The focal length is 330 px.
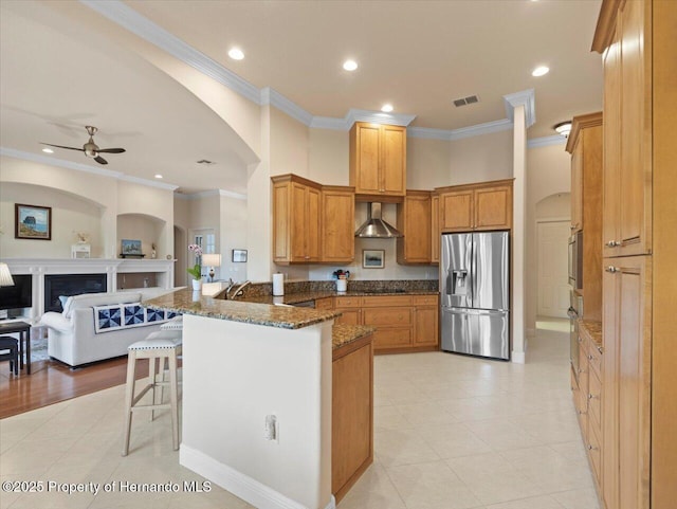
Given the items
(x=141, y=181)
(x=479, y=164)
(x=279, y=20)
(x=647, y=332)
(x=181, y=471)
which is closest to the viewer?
(x=647, y=332)

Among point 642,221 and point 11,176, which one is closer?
point 642,221

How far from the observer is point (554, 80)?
13.1ft

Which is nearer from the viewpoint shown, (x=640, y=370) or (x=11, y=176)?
(x=640, y=370)

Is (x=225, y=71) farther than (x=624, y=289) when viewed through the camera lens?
Yes

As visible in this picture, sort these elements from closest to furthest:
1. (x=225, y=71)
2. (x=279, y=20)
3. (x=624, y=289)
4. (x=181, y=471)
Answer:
(x=624, y=289) < (x=181, y=471) < (x=279, y=20) < (x=225, y=71)

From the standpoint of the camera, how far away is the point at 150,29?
9.78ft

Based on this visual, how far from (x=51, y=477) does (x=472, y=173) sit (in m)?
5.82

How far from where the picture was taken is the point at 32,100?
4.23 m

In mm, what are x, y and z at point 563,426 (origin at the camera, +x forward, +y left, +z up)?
(2666, -1796, -1378)

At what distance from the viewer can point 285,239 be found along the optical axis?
4.27 m

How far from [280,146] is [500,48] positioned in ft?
9.00

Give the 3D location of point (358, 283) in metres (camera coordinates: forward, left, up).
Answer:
(5.29, -0.31, -0.45)

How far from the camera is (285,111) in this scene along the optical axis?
4.56 metres

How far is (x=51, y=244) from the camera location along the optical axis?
22.9 feet

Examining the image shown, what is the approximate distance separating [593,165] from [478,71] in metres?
1.95

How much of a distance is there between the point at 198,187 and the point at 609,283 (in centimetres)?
953

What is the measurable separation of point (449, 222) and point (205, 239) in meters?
7.63

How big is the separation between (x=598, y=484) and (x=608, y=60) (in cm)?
224

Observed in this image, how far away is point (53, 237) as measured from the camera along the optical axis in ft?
23.1

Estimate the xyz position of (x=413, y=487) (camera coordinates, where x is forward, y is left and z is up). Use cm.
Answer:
(196, -44, -137)

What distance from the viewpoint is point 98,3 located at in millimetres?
2641

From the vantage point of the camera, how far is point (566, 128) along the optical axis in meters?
5.10
